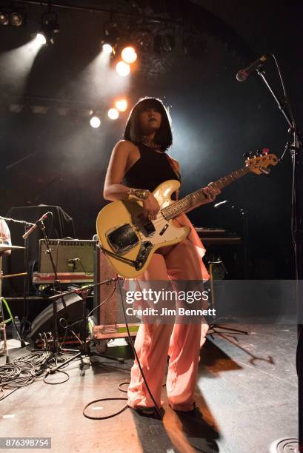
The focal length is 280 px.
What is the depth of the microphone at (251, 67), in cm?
198.0
